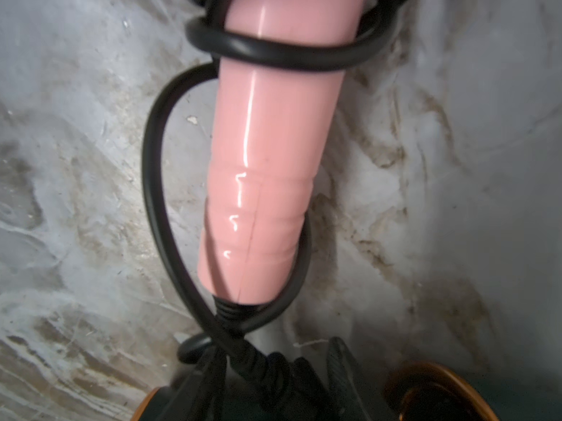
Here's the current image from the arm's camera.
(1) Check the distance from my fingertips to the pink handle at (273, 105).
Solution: Close to 83mm.
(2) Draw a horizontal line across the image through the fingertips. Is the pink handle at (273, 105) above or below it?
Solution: In the image, the pink handle at (273, 105) is above the fingertips.
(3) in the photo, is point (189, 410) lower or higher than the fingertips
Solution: Point (189, 410) is lower in the photo.
